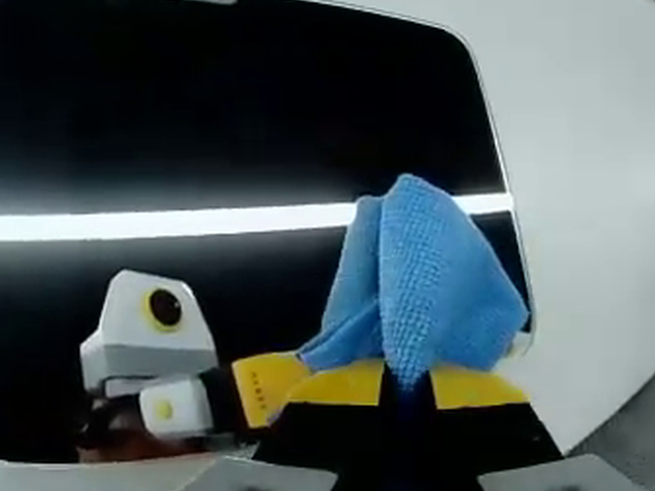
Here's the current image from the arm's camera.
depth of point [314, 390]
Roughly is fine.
0.10 m
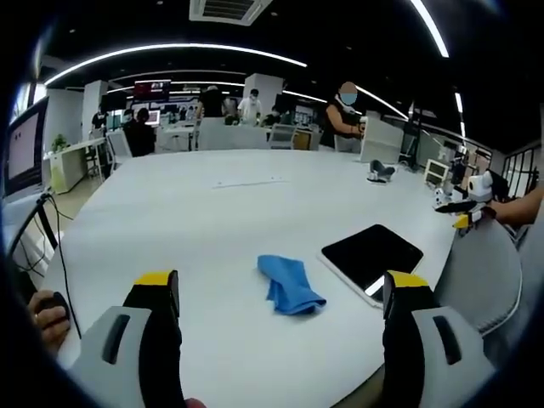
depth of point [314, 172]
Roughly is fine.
0.83 m
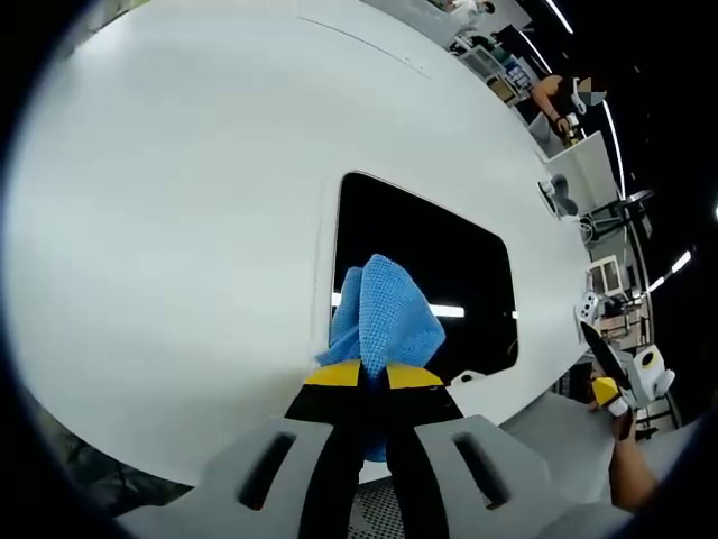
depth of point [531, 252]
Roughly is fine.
0.34 m
